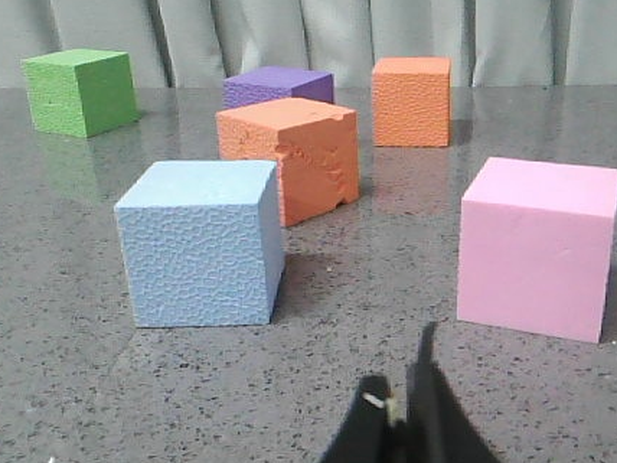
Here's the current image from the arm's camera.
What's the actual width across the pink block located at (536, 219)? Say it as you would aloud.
six centimetres

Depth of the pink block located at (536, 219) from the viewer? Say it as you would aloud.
twenty-nine centimetres

